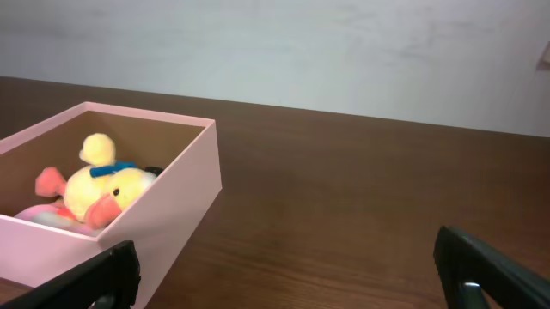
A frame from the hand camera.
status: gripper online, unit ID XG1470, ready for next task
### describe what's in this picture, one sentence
A pink open box holding soft toys sits at the left of a dark brown table, with a pale wall behind it and black gripper fingers at the lower edges.

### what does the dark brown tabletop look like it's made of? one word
Wood

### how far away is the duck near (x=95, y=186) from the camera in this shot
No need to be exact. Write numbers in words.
Two hundred seventy-five millimetres

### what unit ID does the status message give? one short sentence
The unit ID is XG1470.

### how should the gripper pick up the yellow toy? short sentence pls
Reach in from above and squeeze its soft body gently, keeping clear of the sides around it.

